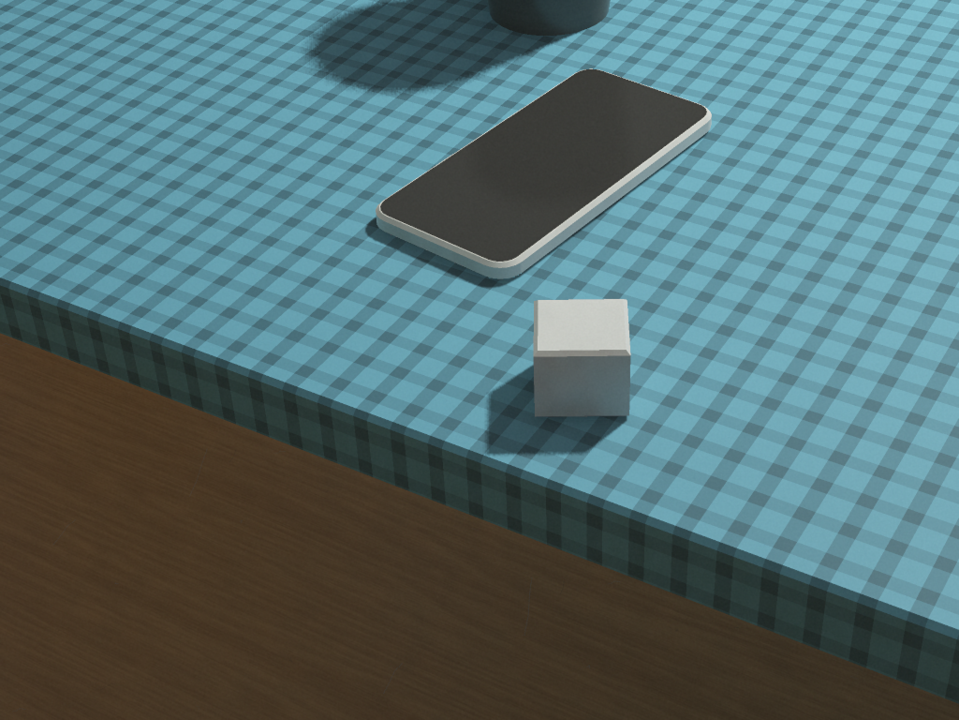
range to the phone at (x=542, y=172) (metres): 0.668
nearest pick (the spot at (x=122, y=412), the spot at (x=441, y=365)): spot at (x=441, y=365)
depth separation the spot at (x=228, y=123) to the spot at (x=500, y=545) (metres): 0.743
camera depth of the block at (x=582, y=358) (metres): 0.543
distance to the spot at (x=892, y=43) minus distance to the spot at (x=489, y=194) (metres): 0.102
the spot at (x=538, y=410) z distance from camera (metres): 0.557
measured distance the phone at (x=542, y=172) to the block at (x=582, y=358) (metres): 0.146
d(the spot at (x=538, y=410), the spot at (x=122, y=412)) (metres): 1.141
